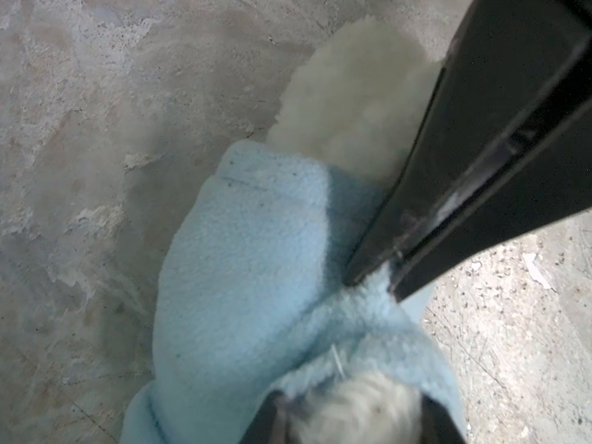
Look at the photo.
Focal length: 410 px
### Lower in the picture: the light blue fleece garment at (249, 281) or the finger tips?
The finger tips.

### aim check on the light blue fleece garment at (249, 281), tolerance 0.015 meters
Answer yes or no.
No.

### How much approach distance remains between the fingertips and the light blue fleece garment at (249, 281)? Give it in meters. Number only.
0.027

